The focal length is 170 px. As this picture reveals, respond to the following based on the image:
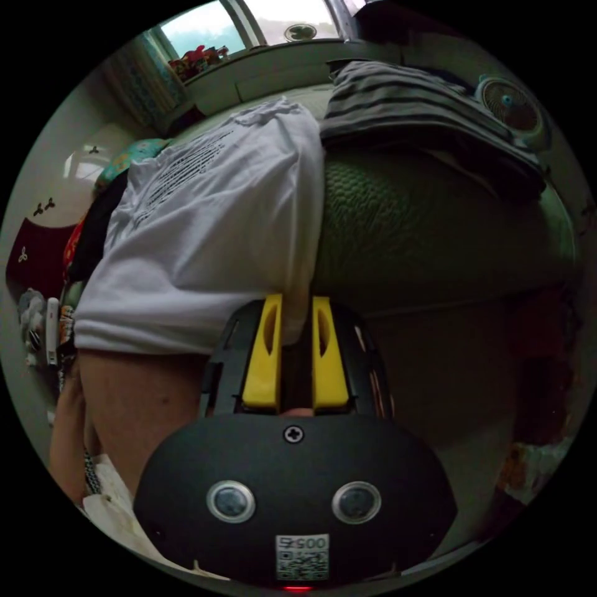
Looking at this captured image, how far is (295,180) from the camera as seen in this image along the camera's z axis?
0.138 m

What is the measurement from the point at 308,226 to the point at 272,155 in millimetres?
126

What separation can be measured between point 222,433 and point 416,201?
0.696ft

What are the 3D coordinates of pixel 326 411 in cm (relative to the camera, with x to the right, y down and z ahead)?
(1.2, 4.3, 6.0)

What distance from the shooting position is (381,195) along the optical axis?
13.2 centimetres

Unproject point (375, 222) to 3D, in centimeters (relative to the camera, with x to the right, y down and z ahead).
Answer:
(7.1, -7.1, 13.8)

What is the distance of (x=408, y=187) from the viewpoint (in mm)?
127

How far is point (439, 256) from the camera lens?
0.133 m

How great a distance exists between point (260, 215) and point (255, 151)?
0.429 feet

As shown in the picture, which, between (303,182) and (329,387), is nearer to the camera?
(329,387)

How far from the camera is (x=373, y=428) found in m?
0.044

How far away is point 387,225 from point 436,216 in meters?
0.056

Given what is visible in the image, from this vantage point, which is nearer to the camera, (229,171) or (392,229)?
(392,229)

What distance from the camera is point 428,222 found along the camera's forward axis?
12.6 centimetres

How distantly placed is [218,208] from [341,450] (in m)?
0.182

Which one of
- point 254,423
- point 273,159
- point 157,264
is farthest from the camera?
point 273,159

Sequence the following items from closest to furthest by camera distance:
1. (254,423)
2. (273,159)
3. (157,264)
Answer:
1. (254,423)
2. (157,264)
3. (273,159)

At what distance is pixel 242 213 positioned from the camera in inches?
5.49

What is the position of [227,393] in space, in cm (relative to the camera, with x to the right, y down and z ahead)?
(-2.7, 3.6, 6.0)

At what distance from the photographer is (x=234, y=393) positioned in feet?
0.199

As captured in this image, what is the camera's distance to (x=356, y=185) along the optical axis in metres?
0.137

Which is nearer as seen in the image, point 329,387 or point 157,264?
point 329,387

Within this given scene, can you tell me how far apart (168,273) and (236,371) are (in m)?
0.120
